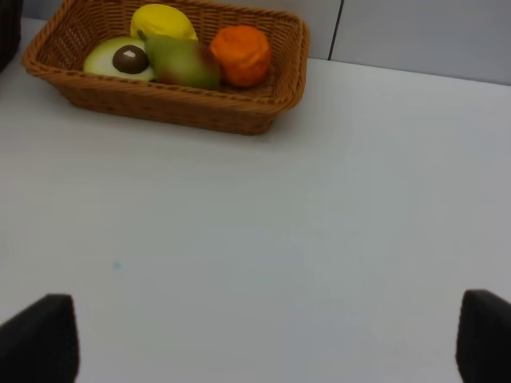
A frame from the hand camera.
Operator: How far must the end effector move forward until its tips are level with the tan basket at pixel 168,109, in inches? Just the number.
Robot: 16.5
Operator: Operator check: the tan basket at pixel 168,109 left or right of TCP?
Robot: left
